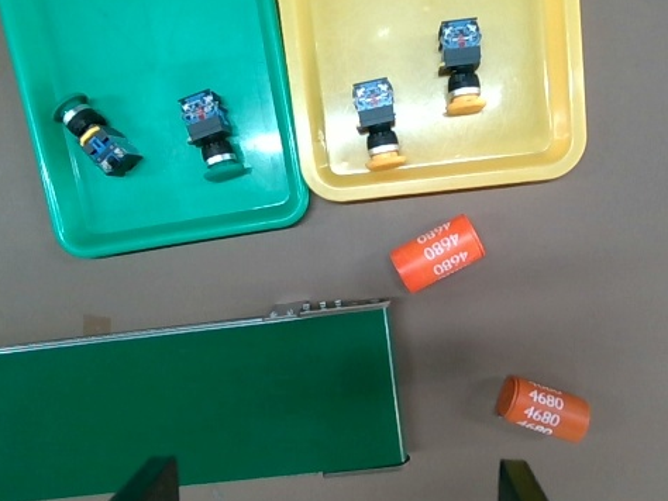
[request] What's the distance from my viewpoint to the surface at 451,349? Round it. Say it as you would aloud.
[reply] fifty-five centimetres
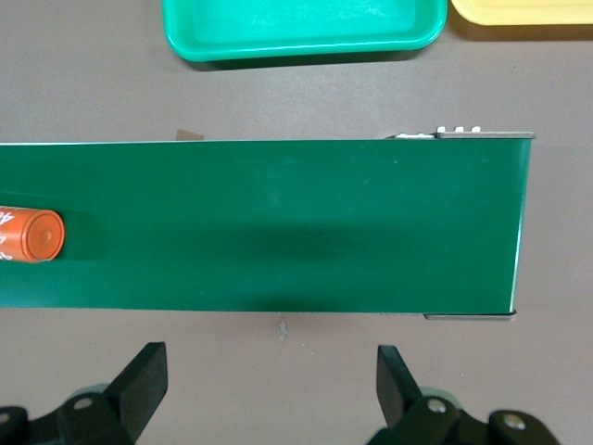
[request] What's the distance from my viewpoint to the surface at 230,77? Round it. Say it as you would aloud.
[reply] thirty-five centimetres
